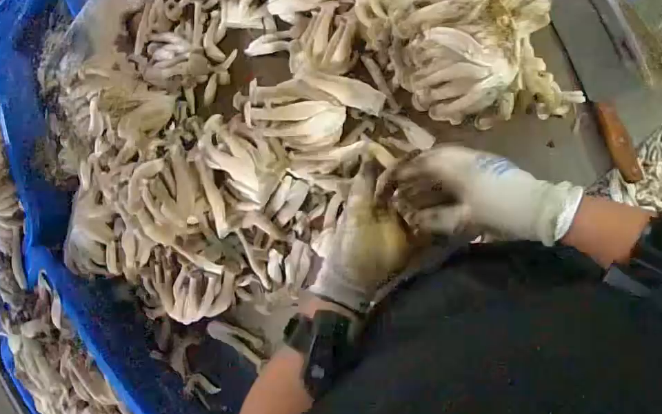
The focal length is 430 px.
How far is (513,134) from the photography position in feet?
1.656

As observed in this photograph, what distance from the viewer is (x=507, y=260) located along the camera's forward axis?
0.360 metres

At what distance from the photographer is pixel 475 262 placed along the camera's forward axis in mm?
388

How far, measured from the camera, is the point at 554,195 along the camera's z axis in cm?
32.6

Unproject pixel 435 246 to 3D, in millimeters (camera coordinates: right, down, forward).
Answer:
(107, 41, 429)

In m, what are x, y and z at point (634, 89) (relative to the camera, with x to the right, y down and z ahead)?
(0.391, -0.153, 0.434)

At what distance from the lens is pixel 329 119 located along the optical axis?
20.96 inches

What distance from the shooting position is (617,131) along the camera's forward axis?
0.449 metres

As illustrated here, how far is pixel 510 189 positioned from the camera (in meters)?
0.331

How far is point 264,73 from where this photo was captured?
602 mm

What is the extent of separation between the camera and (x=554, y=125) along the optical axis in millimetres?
483
